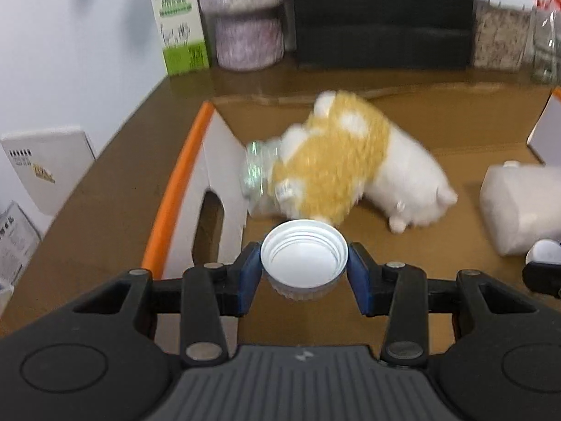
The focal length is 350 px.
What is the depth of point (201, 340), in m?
0.063
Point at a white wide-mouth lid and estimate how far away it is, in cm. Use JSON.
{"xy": [304, 254], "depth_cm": 14.0}
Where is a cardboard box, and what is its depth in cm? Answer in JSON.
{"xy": [470, 125], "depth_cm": 29.6}
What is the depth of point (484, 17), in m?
0.427
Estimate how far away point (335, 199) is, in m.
0.195
